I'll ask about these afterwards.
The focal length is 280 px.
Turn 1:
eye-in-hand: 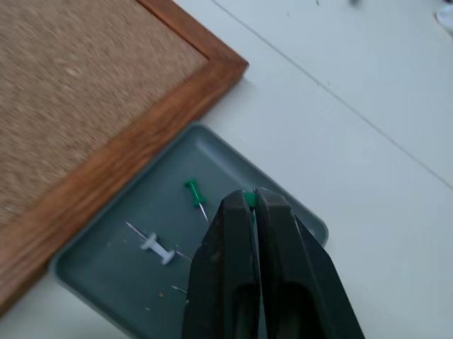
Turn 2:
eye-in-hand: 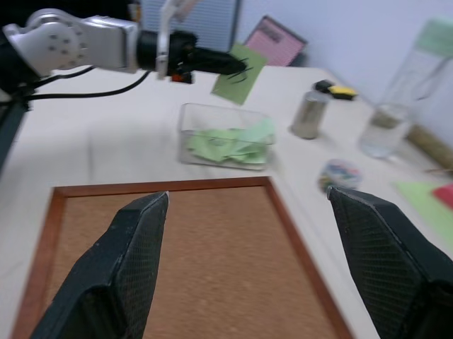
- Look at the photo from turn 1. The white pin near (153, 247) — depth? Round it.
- 12 cm.
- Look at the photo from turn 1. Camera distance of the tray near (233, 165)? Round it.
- 15 cm.
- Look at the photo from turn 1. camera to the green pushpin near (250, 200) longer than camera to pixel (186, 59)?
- No.
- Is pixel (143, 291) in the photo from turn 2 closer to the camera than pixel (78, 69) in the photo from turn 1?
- Yes.
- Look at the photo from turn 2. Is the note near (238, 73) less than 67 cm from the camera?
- Yes.
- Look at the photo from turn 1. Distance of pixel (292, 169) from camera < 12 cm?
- No.
